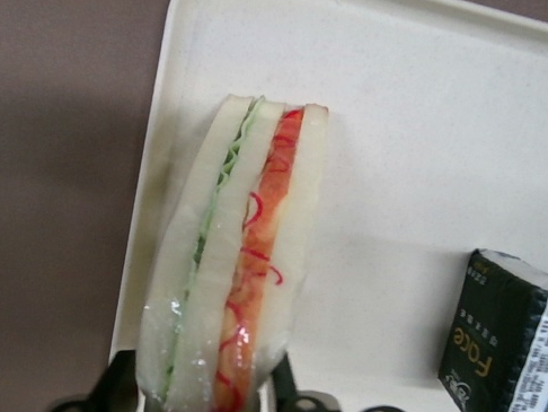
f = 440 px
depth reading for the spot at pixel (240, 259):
13.7 centimeters
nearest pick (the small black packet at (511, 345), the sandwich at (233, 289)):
the sandwich
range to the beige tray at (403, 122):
20.8 centimeters
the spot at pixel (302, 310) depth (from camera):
22.4 centimeters
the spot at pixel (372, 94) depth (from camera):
20.6 centimeters
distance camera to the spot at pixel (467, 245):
22.1 centimeters
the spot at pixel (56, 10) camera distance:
19.5 centimeters
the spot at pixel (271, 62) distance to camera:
20.1 centimeters
